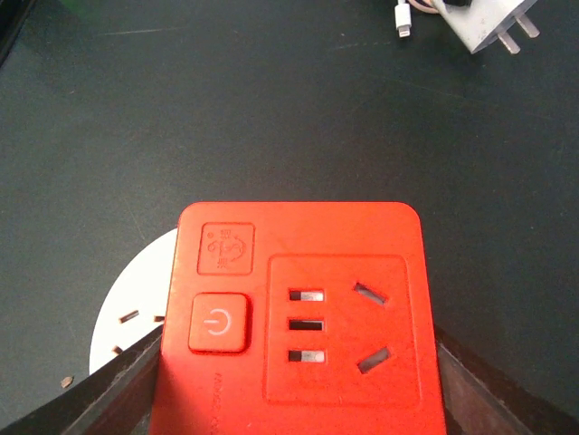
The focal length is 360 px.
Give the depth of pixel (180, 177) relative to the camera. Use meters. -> 0.194 meters.
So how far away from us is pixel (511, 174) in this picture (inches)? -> 7.2 inches.
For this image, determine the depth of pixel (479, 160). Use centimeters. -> 18.7 centimeters.
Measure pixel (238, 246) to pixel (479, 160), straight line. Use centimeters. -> 15.9 centimeters.
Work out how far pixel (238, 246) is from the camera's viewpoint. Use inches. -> 3.2 inches.
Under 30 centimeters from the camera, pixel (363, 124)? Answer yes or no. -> Yes.
